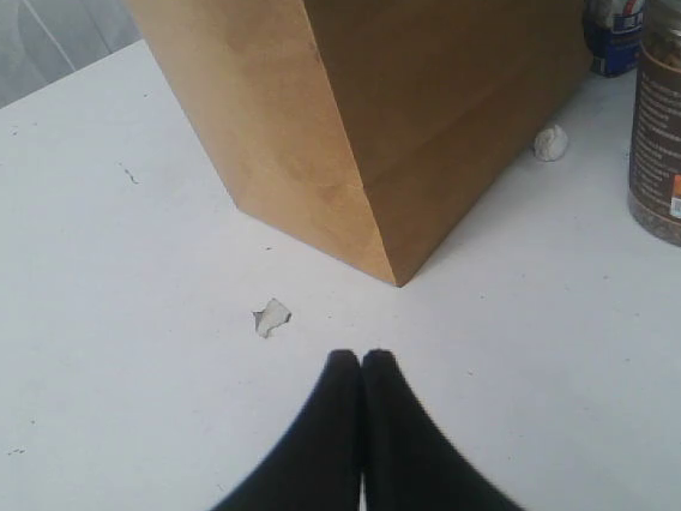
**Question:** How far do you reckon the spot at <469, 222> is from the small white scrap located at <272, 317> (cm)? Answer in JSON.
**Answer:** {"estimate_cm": 12}

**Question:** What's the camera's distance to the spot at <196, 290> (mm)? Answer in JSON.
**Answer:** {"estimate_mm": 358}

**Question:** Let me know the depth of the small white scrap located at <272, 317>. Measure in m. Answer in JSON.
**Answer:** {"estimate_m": 0.33}

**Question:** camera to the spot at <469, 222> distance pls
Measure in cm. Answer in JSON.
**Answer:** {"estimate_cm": 34}

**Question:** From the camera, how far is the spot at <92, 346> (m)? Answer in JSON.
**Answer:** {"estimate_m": 0.35}

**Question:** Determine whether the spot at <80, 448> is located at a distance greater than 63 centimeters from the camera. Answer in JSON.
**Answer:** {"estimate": false}

